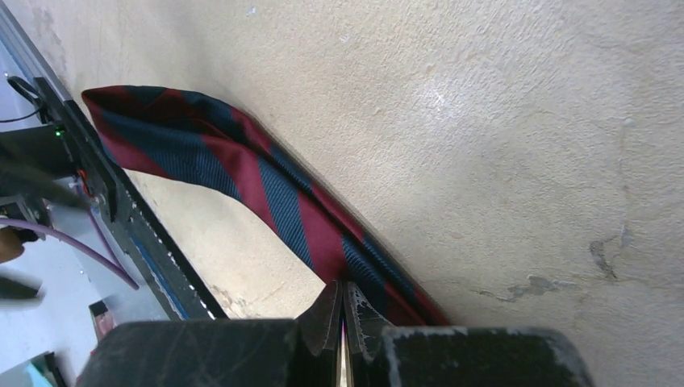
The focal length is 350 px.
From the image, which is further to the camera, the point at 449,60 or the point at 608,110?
the point at 449,60

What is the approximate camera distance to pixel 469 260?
4.69 inches

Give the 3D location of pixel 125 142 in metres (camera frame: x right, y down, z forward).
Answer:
(-0.112, -0.028, 0.174)

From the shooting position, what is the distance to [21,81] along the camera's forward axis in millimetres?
406

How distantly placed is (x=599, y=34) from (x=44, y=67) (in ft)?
1.86

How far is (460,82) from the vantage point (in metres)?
0.10

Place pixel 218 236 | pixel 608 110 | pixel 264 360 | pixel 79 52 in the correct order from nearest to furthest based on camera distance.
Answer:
pixel 264 360, pixel 608 110, pixel 218 236, pixel 79 52

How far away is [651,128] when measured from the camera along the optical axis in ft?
0.25

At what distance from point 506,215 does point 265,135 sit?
0.381 ft

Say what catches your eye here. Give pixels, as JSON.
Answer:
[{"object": "tie", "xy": [242, 169]}]

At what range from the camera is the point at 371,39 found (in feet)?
0.38

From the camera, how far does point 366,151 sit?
13.3cm

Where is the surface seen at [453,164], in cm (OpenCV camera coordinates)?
(3.3, -1.1, 11.1)

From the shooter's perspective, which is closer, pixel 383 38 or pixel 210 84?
pixel 383 38

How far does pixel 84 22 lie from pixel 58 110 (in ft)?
0.60

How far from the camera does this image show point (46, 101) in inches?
16.69

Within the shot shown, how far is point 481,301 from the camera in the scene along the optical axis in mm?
122

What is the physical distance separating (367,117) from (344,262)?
0.06 metres
